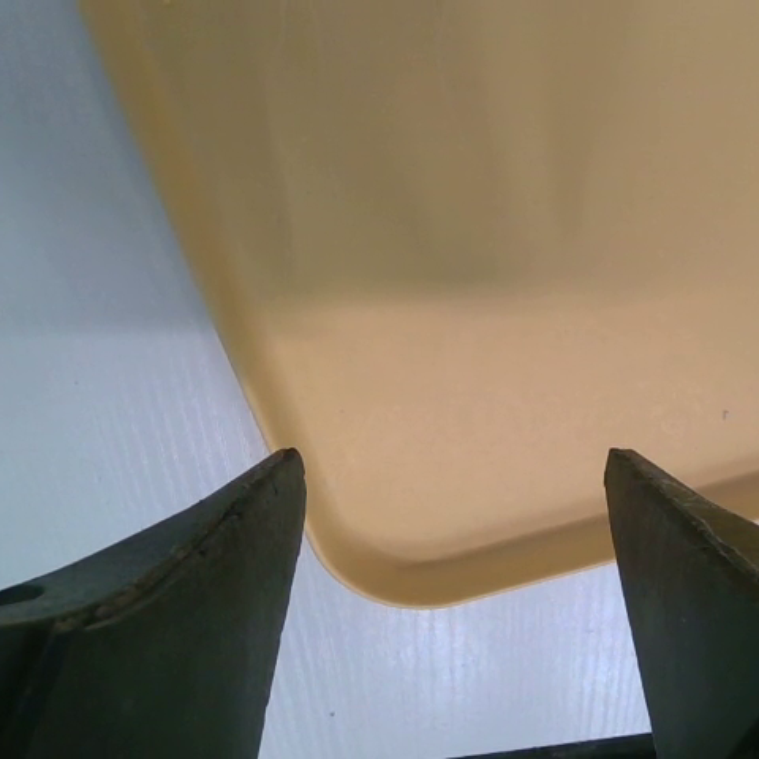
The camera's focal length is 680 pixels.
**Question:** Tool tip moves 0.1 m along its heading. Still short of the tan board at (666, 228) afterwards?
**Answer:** no

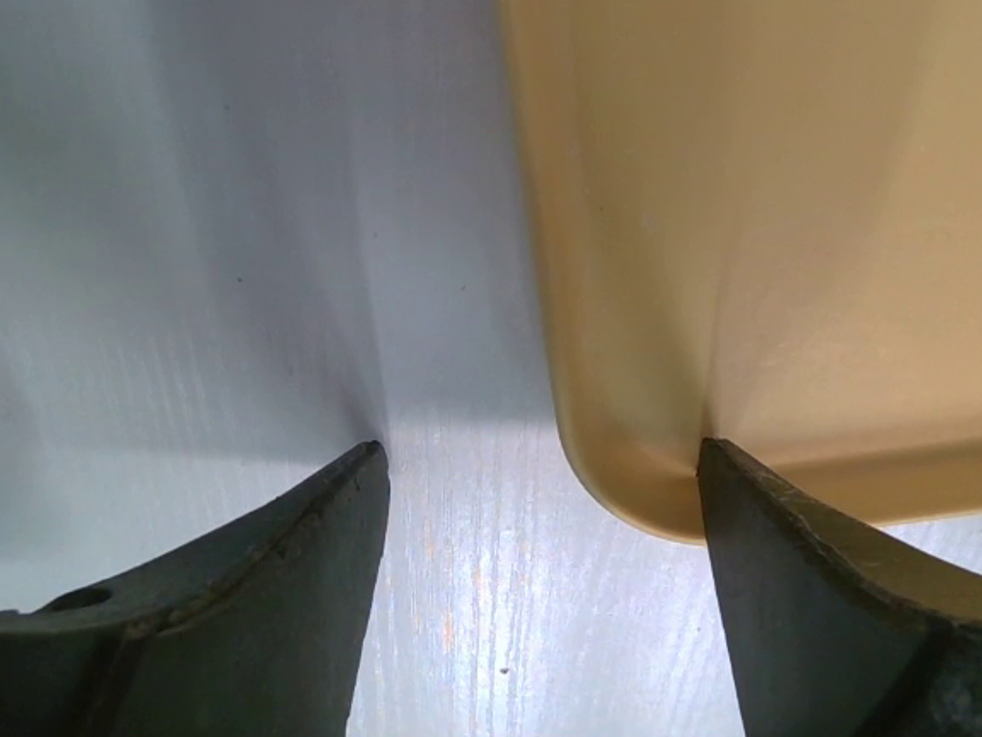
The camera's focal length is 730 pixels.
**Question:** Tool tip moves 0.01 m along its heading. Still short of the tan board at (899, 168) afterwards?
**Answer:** yes

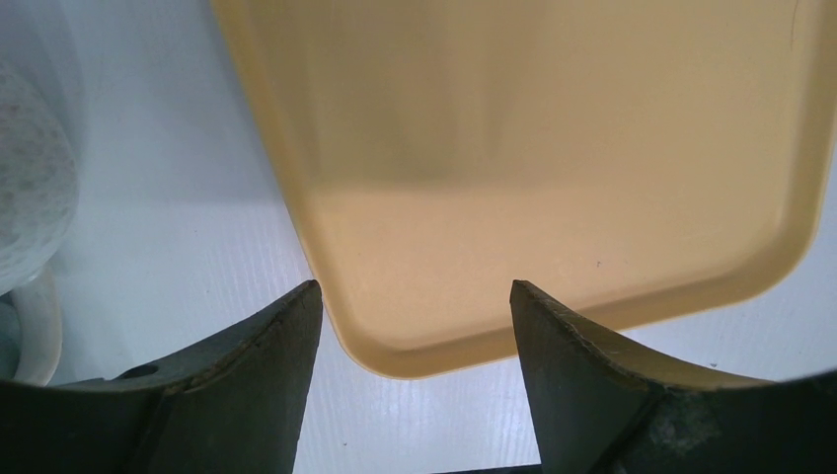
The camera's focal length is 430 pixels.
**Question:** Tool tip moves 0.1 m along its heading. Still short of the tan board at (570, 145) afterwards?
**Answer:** no

